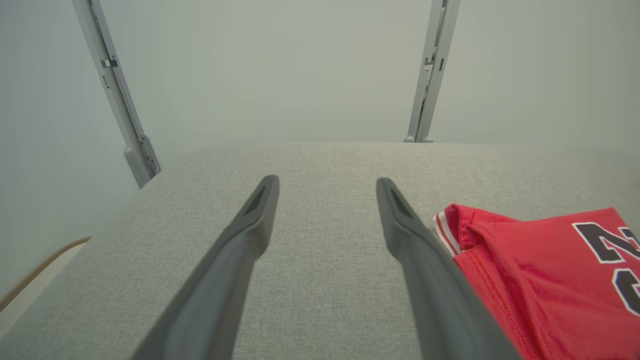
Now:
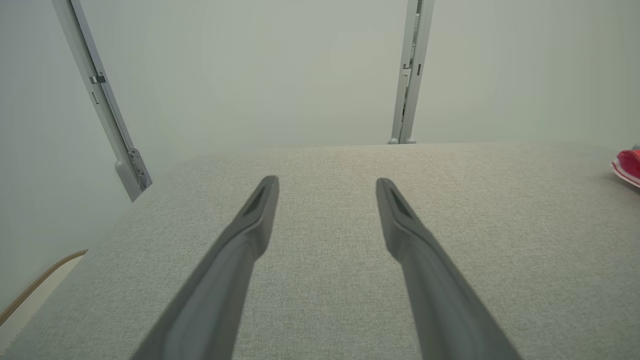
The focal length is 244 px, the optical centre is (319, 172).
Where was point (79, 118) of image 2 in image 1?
[88, 102]
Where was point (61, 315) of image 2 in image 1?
[53, 312]
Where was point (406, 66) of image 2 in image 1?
[428, 60]
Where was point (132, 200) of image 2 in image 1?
[139, 187]
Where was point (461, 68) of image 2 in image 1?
[486, 65]
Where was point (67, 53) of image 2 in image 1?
[78, 35]
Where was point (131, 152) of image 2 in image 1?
[141, 138]
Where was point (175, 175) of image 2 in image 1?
[183, 165]
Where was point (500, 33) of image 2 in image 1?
[531, 29]
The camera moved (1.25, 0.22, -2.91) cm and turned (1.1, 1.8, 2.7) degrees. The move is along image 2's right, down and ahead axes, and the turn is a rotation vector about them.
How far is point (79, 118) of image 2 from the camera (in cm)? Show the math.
Same point in image 1: (88, 102)
Lens distortion: too large to triangulate
Estimated depth ≈ 64.5 cm
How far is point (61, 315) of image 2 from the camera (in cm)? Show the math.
Same point in image 1: (53, 312)
Lens distortion: too large to triangulate
Estimated depth ≈ 23.4 cm
